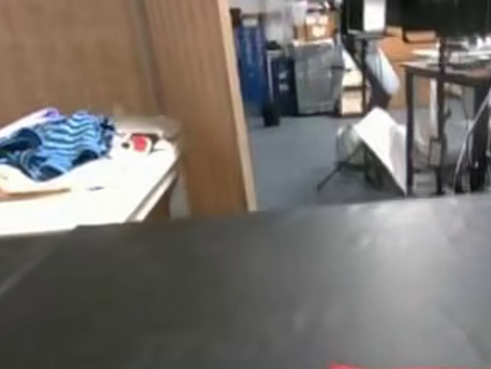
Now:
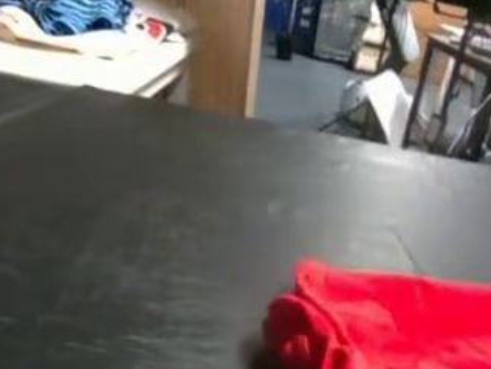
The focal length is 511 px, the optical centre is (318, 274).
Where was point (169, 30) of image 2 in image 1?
[154, 139]
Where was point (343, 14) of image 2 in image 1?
[317, 68]
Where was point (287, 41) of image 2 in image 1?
[270, 108]
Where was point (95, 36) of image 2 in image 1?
[83, 169]
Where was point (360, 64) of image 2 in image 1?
[345, 109]
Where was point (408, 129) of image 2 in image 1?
[409, 157]
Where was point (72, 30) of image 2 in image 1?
[59, 170]
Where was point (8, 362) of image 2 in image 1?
out of view
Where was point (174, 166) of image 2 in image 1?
[182, 295]
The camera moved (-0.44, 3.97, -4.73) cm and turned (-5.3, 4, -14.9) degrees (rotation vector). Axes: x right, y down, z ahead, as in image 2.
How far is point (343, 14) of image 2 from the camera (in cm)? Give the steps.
In image 1: (317, 68)
Lens distortion: small
Corrected for the turn = (317, 68) rotated by (5.3, -4, 14.9) degrees = (342, 14)
Disparity in x = 342 - 343 = -1 px, too small to triangulate
Estimated depth ≈ 568.3 cm
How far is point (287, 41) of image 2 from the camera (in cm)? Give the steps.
In image 1: (270, 108)
Lens distortion: small
Corrected for the turn = (270, 108) rotated by (5.3, -4, 14.9) degrees = (284, 41)
Disparity in x = 284 - 287 = -3 px, too small to triangulate
Estimated depth ≈ 568.9 cm
